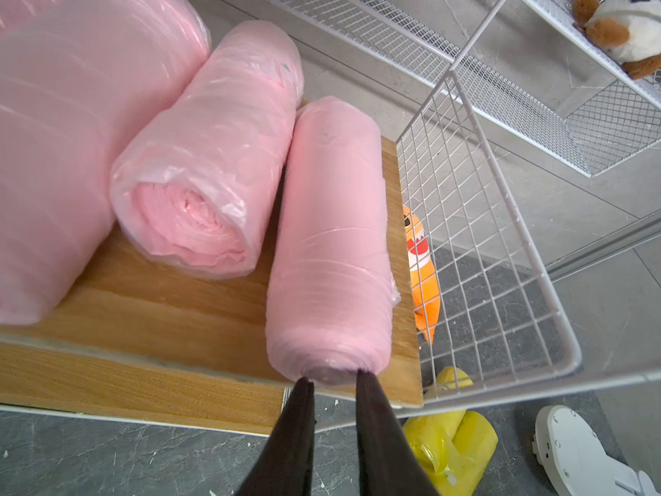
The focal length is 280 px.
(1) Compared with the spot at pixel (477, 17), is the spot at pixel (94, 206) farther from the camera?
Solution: No
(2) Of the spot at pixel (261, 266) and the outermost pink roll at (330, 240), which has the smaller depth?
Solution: Of the spot at pixel (261, 266) and the outermost pink roll at (330, 240), nearest the camera position is the outermost pink roll at (330, 240).
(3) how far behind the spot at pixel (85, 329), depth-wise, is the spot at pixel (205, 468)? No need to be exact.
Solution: From the camera, the spot at pixel (205, 468) is more distant than the spot at pixel (85, 329) by 7 inches.
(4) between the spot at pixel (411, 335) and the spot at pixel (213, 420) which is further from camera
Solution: As for the spot at pixel (411, 335) and the spot at pixel (213, 420), the farther away is the spot at pixel (213, 420).
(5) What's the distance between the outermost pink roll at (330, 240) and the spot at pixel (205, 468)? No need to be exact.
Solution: Going straight from the outermost pink roll at (330, 240) to the spot at pixel (205, 468) covers 12 inches.
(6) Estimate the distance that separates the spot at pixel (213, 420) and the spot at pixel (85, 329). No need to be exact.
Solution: Between the spot at pixel (213, 420) and the spot at pixel (85, 329), the distance is 10 inches.
